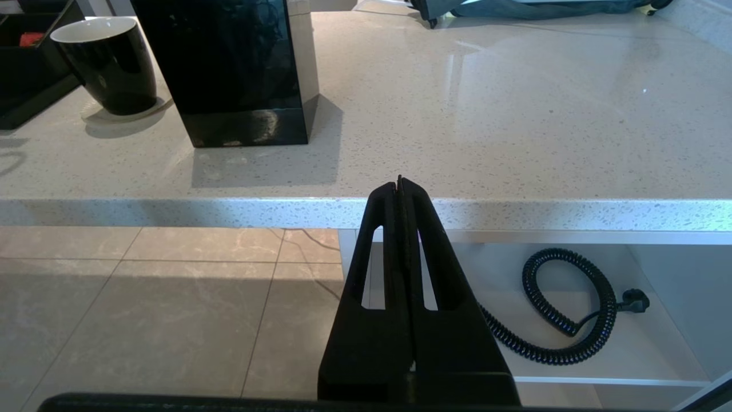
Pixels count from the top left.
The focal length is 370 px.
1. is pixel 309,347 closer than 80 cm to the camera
no
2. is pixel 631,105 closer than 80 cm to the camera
yes
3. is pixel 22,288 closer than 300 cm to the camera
yes
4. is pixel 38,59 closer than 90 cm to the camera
yes
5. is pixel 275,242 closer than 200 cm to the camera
yes
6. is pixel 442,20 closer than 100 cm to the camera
yes
